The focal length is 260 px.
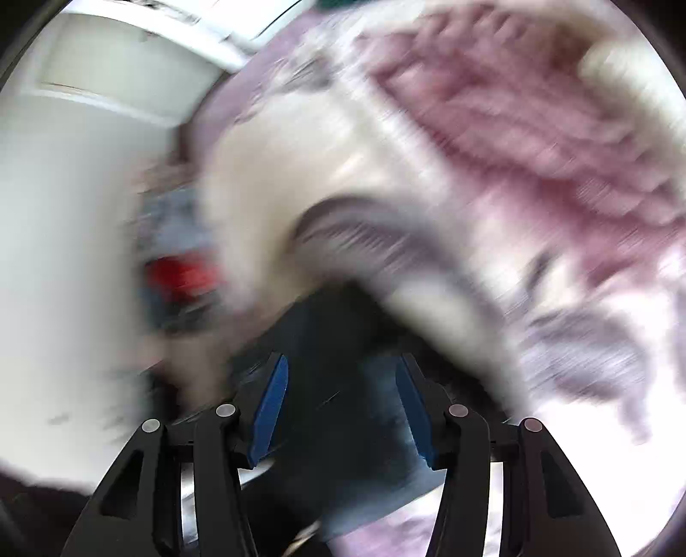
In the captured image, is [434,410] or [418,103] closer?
[434,410]

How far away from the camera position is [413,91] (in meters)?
0.257

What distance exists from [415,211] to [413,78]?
194 mm

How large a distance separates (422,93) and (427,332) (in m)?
0.285

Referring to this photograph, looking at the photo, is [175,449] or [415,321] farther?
[415,321]

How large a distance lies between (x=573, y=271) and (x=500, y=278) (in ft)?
0.256

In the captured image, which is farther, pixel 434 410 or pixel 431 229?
pixel 431 229

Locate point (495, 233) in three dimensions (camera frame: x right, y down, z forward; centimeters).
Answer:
(13.7, -5.5, 22.1)

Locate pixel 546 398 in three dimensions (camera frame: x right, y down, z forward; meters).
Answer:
(0.187, 0.103, 0.187)

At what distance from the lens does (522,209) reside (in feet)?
0.674

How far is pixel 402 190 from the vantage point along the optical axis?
27.3 centimetres

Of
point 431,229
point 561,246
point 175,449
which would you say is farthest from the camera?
point 431,229

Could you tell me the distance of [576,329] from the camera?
0.178 metres

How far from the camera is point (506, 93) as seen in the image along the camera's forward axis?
0.669ft

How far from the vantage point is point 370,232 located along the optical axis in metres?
0.291

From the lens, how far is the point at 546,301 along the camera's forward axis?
196 mm

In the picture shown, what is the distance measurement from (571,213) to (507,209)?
0.069 meters

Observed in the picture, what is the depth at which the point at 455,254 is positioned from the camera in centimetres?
24.2

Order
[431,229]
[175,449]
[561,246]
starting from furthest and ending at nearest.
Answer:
[431,229], [561,246], [175,449]

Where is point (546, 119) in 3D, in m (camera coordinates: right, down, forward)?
(0.215, -0.188, 0.183)

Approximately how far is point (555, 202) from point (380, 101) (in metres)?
0.250

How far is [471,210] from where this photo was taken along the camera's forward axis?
0.762ft
